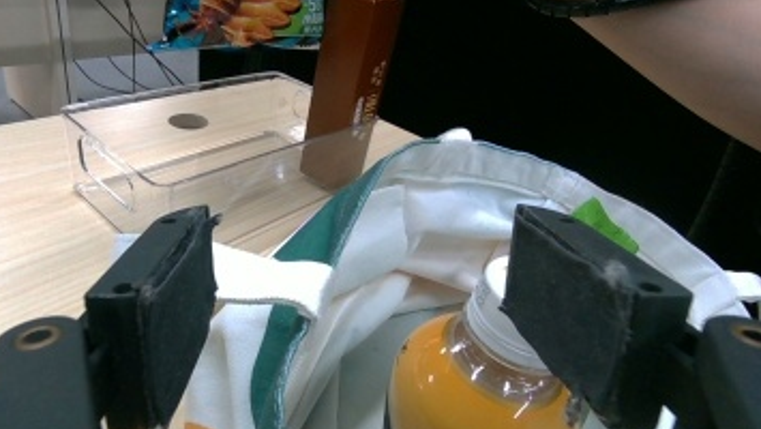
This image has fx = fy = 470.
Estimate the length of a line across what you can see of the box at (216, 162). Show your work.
True size: about 20.8 cm
Endpoints: (73, 185), (300, 150)
Apparent size = sqrt((300 - 73)^2 + (185 - 150)^2) = 230 px
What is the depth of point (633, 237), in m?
0.313
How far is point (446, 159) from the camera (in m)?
0.298
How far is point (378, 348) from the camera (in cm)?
31.9
